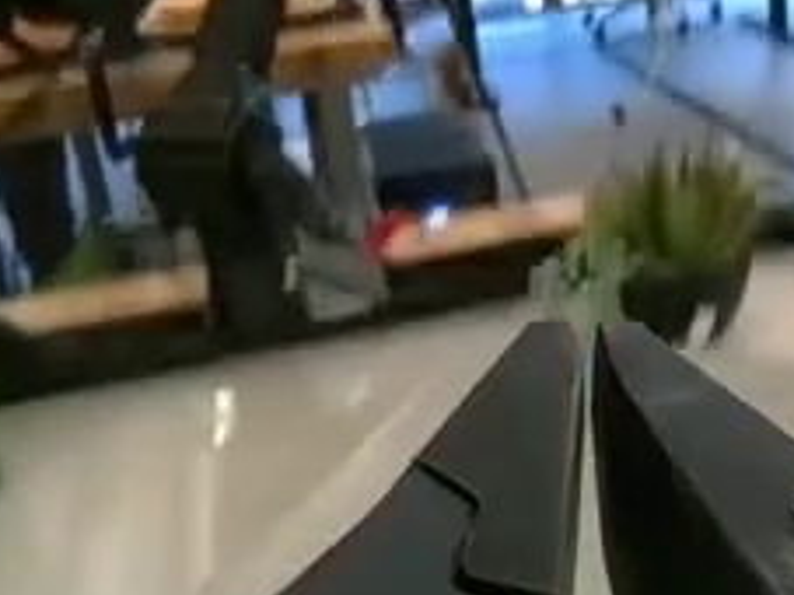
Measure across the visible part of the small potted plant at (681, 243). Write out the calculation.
Actual size: about 7.9 cm
Edge pixels: (603, 243), (750, 243)
Apparent size = 750 - 603 = 147 px
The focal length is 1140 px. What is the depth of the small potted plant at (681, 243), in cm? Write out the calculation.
Distance = focal length * actual size / apparent size = 1140 * 7.9 / 147 = 61.3 cm
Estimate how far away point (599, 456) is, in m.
0.096
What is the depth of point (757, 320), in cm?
66.7
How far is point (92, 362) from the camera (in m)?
0.692
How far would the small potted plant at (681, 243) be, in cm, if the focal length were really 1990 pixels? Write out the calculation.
Distance = focal length * actual size / apparent size = 1990 * 7.9 / 147 = 106.9 cm
